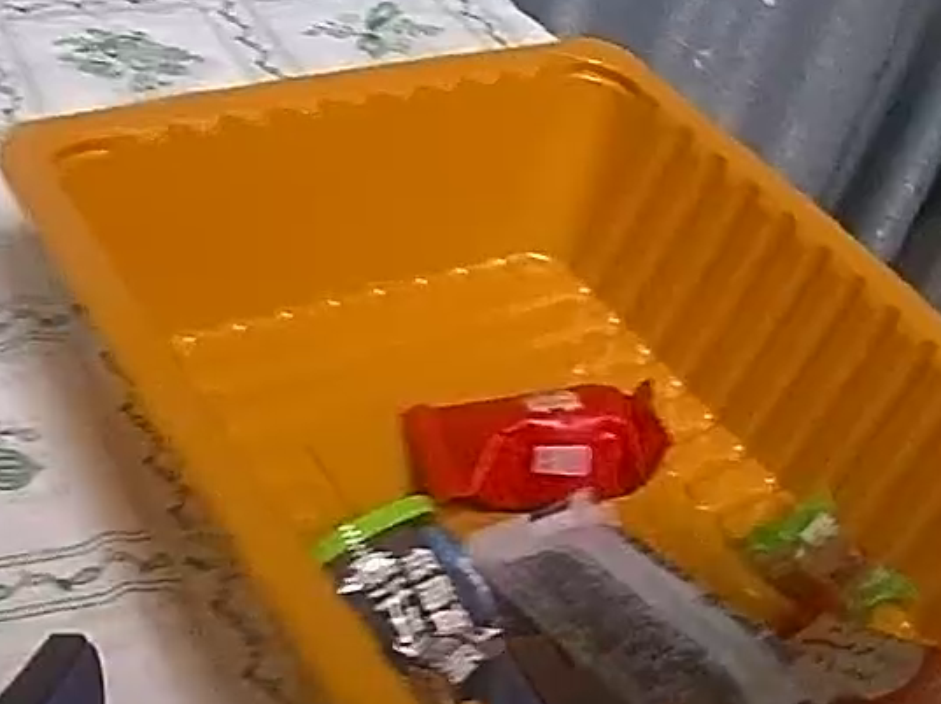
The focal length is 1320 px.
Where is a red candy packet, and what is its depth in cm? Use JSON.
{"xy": [516, 450], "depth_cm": 33.2}
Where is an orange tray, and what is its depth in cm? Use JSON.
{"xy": [293, 261], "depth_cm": 38.6}
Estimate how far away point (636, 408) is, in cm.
34.5
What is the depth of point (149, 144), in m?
0.344
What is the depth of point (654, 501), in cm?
36.0
